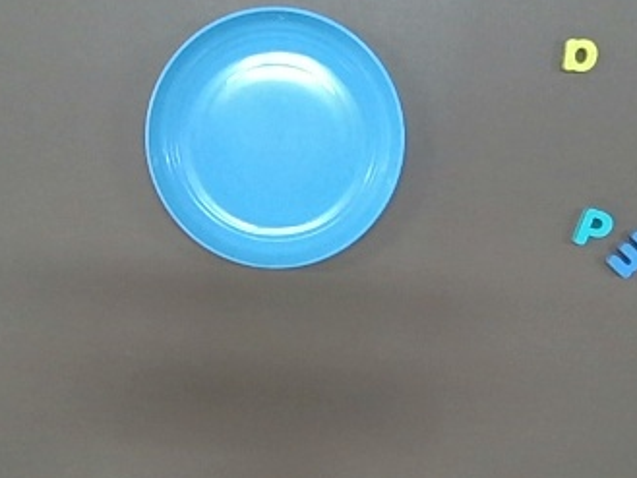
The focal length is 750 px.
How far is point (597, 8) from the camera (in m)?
0.573
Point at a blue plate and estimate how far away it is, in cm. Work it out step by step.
Location: (273, 117)
Opposite edges: (274, 8), (274, 268)
Apparent size = 268 - 8 = 260 px
Physical size ≈ 19.6 cm
Depth = focal length × physical size / apparent size = 750 × 19.6 / 260 = 56.5 cm
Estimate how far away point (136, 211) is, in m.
0.604
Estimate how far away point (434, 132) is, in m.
0.593
